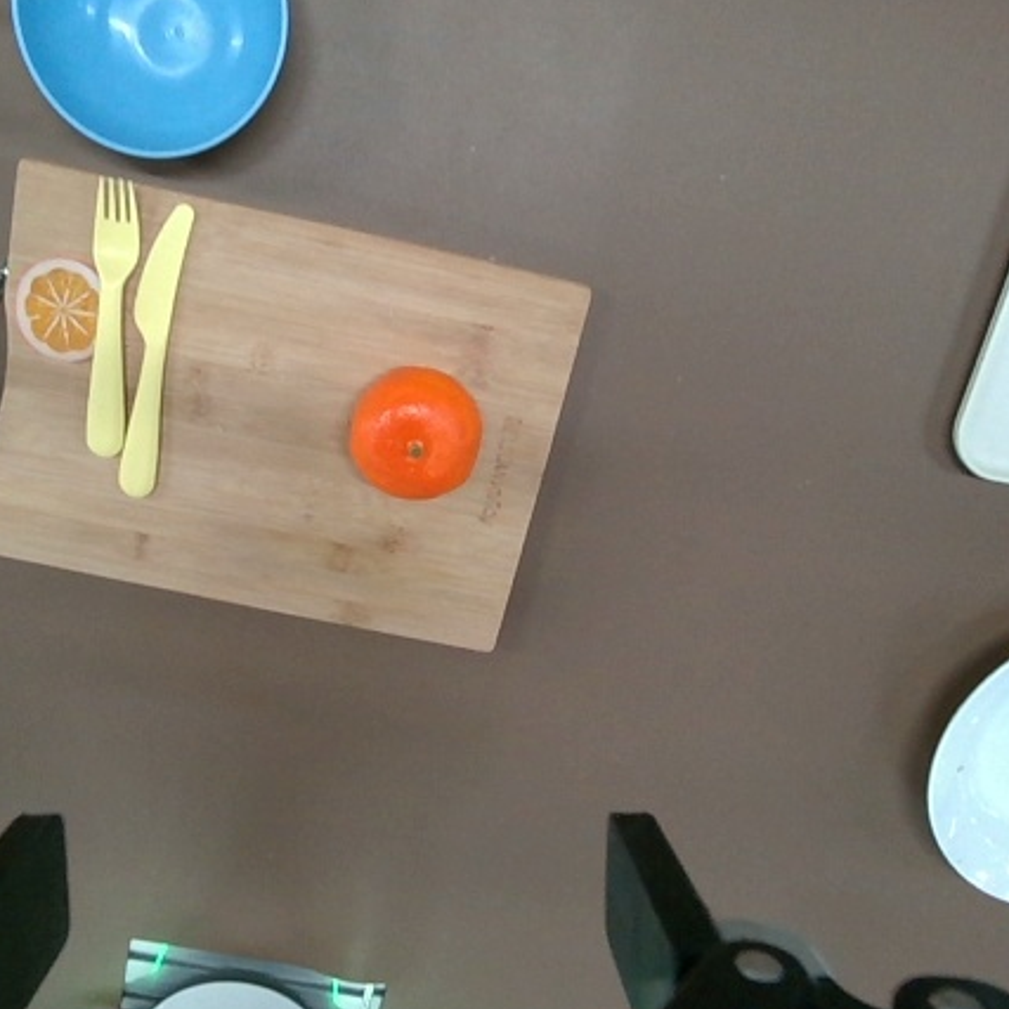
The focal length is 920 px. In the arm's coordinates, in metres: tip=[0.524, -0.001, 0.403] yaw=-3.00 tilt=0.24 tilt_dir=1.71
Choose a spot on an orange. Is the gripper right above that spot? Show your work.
Orange: at (419, 428)
Where the gripper would land: (376, 392)
Offset right in the picture ≈ 0.023 m
Offset up in the picture ≈ -0.016 m
Picture right, in the arm's axes = (cos(yaw), sin(yaw)) = (cos(-3.00), sin(-3.00)) = (-0.990, -0.141)
Picture up, in the arm's axes = (-sin(yaw), cos(yaw)) = (0.141, -0.990)
Move = offset right * picture right + offset up * picture up = 0.023 * (-0.990, -0.141) + (-0.016) * (0.141, -0.990) = (-0.025, 0.013) m
Goal = tip + move = (0.524, -0.001) + (-0.025, 0.013) = (0.499, 0.012) m
Length of the move = sqrt((-0.025)^2 + 0.013^2) = 0.028 m
Lined up (within 0.02 m)? 0.028 >= 0.02, so no
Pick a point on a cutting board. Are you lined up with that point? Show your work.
Cutting board: at (261, 513)
Where the gripper would land: (376, 392)
Offset right in the picture ≈ -0.073 m
Offset up in the picture ≈ -0.082 m
Picture right, in the arm's axes = (cos(yaw), sin(yaw)) = (cos(-3.00), sin(-3.00)) = (-0.990, -0.141)
Picture up, in the arm's axes = (-sin(yaw), cos(yaw)) = (0.141, -0.990)
Move = offset right * picture right + offset up * picture up = -0.073 * (-0.990, -0.141) + (-0.082) * (0.141, -0.990) = (0.061, 0.091) m
Goal = tip + move = (0.524, -0.001) + (0.061, 0.091) = (0.585, 0.090) m
Length of the move = sqrt(0.061^2 + 0.091^2) = 0.110 m
Lined up (within 0.02 m)? 0.110 >= 0.02, so no
